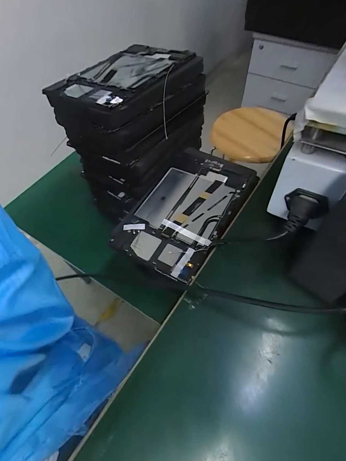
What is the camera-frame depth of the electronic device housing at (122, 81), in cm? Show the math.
Edges: (65, 114), (194, 52)
Real size parallel to the image plane ≈ 24.4 cm
Size in the image = √((194 - 65)² + (114 - 52)²) = 143 px
Focal length ≈ 230 px
Distance = focal length · real size / size in the image = 230 · 24.4 / 143 = 39.2 cm
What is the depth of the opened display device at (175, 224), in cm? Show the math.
Edges: (220, 158), (146, 267)
Real size parallel to the image plane ≈ 22.8 cm
Size in the image = √((220 - 146)² + (267 - 158)²) = 132 px
Distance = focal length · real size / size in the image = 230 · 22.8 / 132 = 39.7 cm
